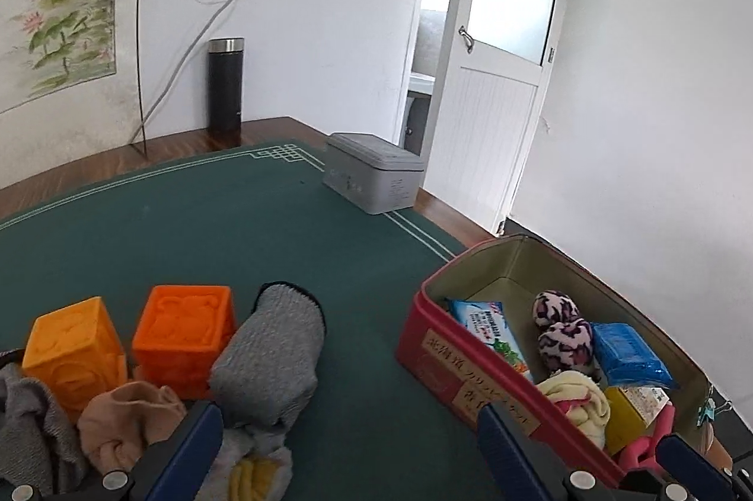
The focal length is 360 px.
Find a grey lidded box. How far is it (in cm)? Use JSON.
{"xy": [373, 179], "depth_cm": 39.0}
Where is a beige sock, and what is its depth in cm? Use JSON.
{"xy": [130, 421], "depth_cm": 12.5}
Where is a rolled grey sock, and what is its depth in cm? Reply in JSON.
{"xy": [273, 356], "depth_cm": 17.5}
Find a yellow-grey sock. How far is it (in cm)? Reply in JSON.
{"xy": [249, 475], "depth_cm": 15.0}
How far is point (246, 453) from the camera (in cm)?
16.4
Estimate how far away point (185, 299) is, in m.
0.209
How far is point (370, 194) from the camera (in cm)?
40.3
